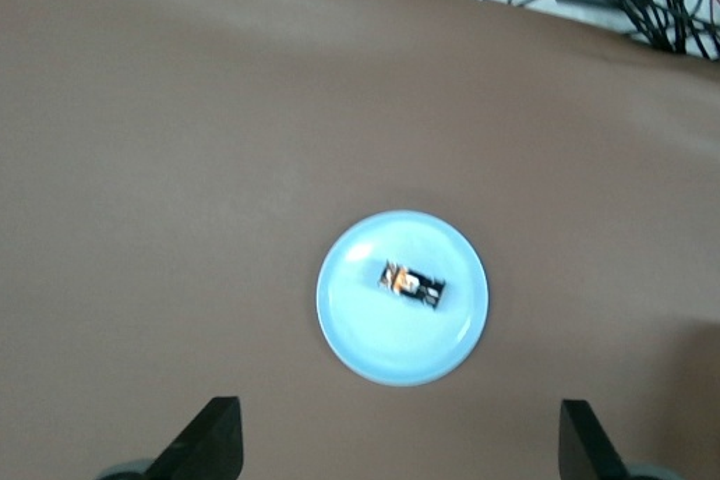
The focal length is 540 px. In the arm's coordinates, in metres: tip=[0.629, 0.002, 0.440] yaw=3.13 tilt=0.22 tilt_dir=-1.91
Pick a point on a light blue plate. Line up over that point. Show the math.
Light blue plate: pixel (396, 341)
Where the gripper would land: (398, 329)
Offset right in the picture ≈ -0.001 m
Offset up in the picture ≈ -0.012 m
Picture right, in the arm's axes = (cos(yaw), sin(yaw)) = (cos(3.13), sin(3.13)) = (-1.000, 0.012)
Picture up, in the arm's axes = (-sin(yaw), cos(yaw)) = (-0.012, -1.000)
Move = offset right · picture right + offset up · picture up = -0.001 · (-1.000, 0.012) + (-0.012) · (-0.012, -1.000) = (0.001, 0.012) m
Target = tip + move = (0.629, 0.002) + (0.001, 0.012) = (0.630, 0.014) m
Length of the move = √(0.001² + 0.012²) = 0.012 m
Lined up before the move (within 0.02 m)? 0.012 < 0.02, so yes
